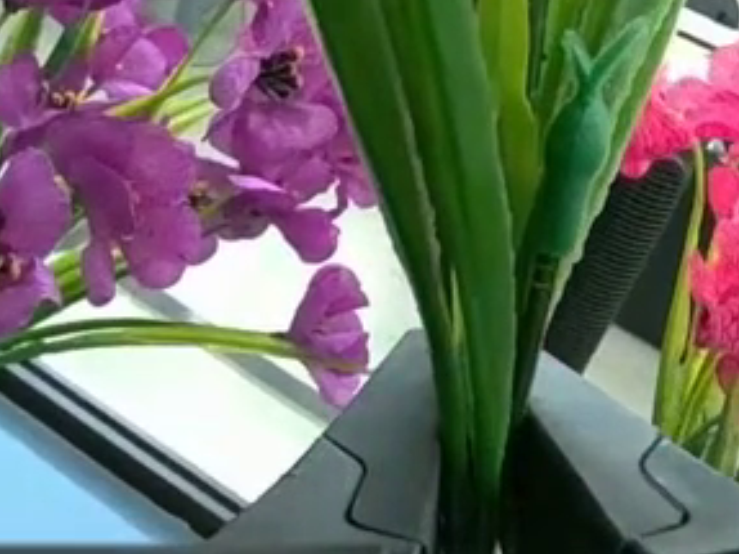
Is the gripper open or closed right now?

Closed around something

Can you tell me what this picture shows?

A dark gripper is around a bunch of long green leaves or stems, with purple flowers on the left and bright pink flowers on the right.

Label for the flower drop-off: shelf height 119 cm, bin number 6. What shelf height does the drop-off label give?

The label gives a shelf height of 119 cm.

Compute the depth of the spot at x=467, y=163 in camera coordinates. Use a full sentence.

Looking through the camera, the spot at x=467, y=163 is about 7.4 cm away.

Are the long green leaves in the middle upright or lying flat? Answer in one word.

Upright

